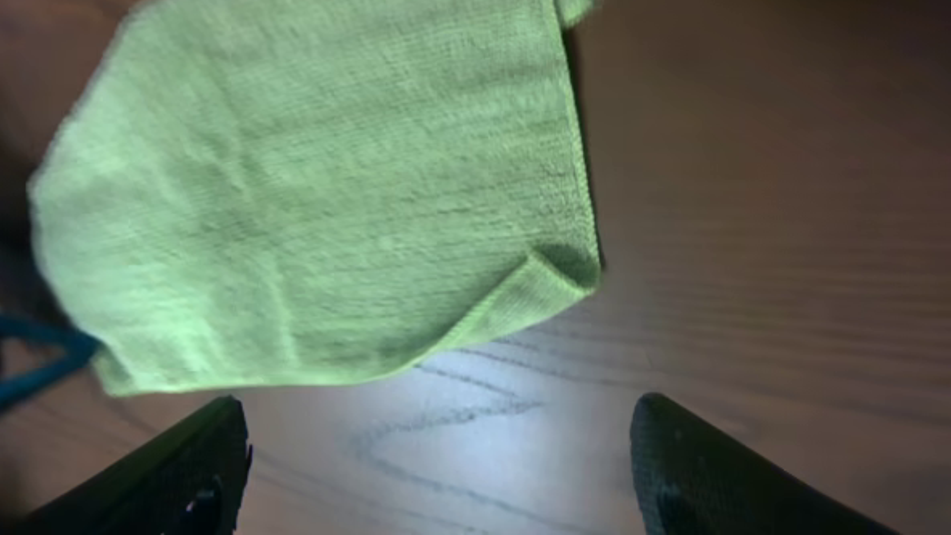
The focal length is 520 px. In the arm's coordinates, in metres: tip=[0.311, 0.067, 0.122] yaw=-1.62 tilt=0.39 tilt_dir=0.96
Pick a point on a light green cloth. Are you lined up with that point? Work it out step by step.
Light green cloth: at (314, 216)
Spot straight below the gripper: (537, 260)
Gap right in the image ≈ -0.106 m
Gap up in the image ≈ 0.012 m
Image right, in the arm's axes = (cos(yaw), sin(yaw)) = (cos(-1.62), sin(-1.62)) = (-0.049, -0.999)
Image up, in the arm's axes = (-sin(yaw), cos(yaw)) = (0.999, -0.049)
Move = gap right × image right + gap up × image up = -0.106 × (-0.049, -0.999) + 0.012 × (0.999, -0.049) = (0.017, 0.105) m
New position = tip + move = (0.311, 0.067) + (0.017, 0.105) = (0.328, 0.172) m
Distance to move = √(0.017² + 0.105²) = 0.106 m
Lined up (within 0.02 m)? 0.106 ≥ 0.02, so no
